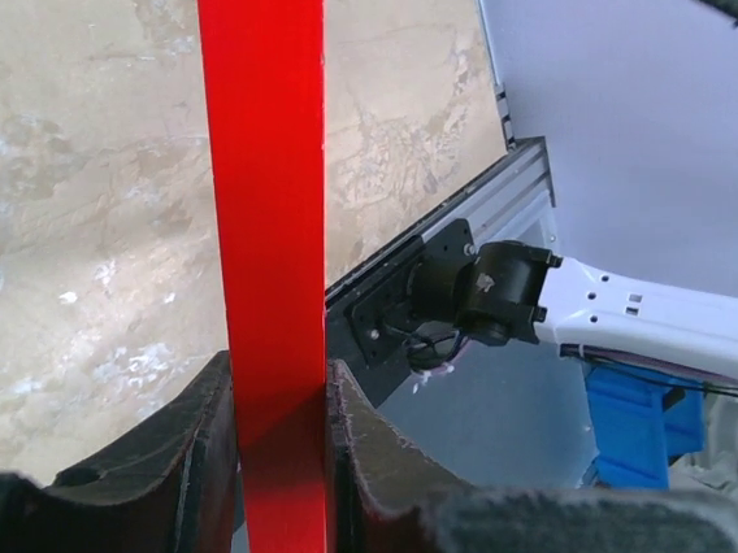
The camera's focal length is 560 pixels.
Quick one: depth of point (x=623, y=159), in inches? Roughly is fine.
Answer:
The camera is 27 inches from point (x=623, y=159).
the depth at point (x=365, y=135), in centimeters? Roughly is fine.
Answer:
Maybe 52 centimeters.
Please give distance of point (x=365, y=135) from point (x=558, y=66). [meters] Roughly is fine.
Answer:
I get 0.30 meters.
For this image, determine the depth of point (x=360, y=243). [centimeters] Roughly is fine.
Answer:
I'd say 53 centimeters.
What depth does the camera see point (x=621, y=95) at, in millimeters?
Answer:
Its depth is about 653 millimeters.
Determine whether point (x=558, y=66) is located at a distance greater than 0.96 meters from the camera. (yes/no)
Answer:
No.
